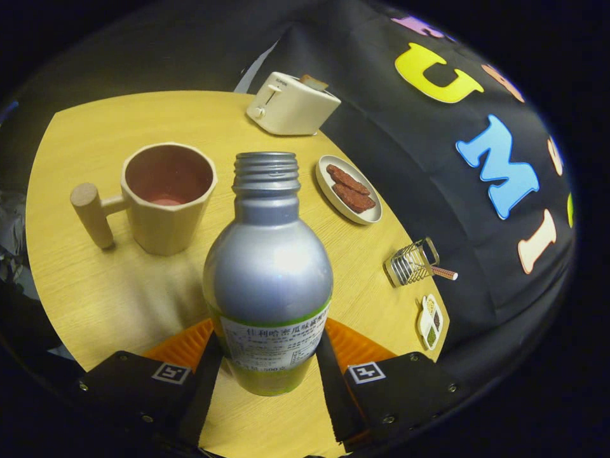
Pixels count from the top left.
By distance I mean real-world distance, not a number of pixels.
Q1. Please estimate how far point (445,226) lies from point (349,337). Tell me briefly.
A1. Estimated: 27.2 in.

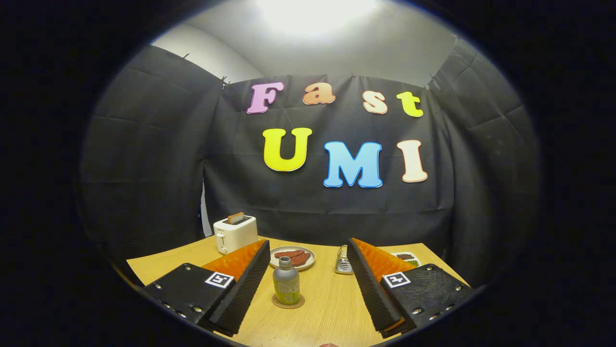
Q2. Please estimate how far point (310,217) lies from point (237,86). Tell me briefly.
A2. Estimated: 58.3 in.

